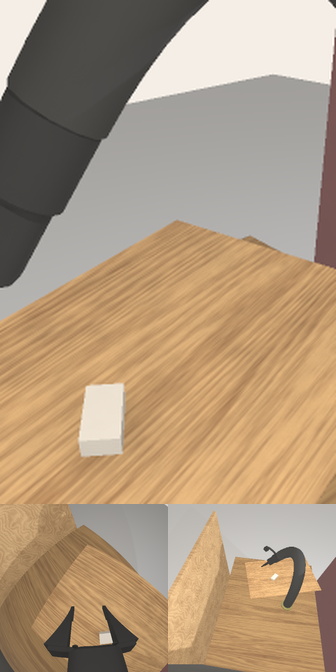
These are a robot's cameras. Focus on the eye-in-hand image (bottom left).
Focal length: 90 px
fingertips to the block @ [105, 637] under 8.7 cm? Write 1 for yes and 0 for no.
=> 0
